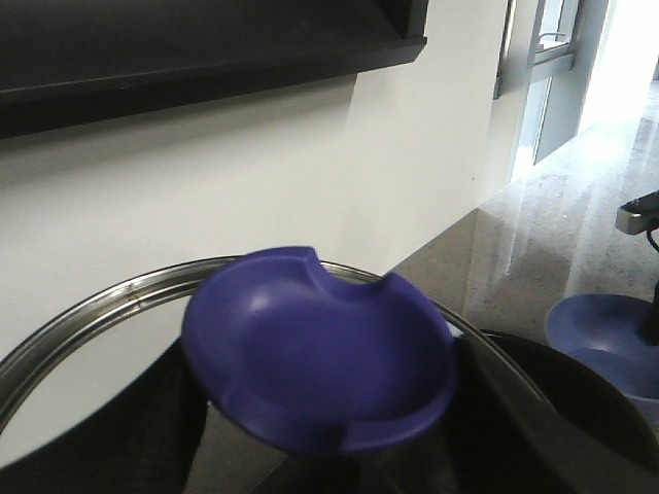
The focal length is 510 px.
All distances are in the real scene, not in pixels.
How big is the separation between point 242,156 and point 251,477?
0.267 m

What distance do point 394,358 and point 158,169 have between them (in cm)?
30.1

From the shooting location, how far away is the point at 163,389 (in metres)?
0.094

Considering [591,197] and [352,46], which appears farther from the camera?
[591,197]

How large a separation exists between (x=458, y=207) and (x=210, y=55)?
637 mm

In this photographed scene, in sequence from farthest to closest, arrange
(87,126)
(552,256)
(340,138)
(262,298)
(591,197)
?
(591,197) > (552,256) > (340,138) > (87,126) > (262,298)

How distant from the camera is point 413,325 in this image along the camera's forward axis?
0.119 metres

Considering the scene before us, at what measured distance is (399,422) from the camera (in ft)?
0.308

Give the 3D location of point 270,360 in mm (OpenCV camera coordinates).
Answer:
(-13, 29, 110)

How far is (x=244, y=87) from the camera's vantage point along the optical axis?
33.1 centimetres

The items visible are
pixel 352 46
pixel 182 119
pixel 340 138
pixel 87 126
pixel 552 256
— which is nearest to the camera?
pixel 87 126

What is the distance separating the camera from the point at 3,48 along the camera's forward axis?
228mm

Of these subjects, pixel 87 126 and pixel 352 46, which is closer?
pixel 87 126

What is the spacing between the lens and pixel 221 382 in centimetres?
9.7

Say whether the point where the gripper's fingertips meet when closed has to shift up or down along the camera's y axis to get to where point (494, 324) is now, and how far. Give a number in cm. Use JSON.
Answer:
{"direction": "down", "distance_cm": 8.6}

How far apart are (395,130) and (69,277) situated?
40.8 cm

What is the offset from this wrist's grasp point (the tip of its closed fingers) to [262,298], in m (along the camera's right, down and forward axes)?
(-0.016, -0.015, 0.007)

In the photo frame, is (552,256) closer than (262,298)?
No

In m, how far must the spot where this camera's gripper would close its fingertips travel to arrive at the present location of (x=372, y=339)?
0.012

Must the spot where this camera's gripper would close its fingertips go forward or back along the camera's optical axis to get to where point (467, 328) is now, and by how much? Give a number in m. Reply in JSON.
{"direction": "forward", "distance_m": 0.077}

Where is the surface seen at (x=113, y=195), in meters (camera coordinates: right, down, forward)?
(-0.148, -0.021, 0.348)

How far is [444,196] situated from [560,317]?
304 millimetres

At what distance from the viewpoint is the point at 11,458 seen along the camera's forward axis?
70 mm

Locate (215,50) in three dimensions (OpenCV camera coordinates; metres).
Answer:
(-0.069, -0.106, 0.309)

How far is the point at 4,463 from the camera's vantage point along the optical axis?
0.068m

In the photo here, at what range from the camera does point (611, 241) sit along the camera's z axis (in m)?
0.819

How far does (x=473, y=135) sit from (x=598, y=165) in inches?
19.80
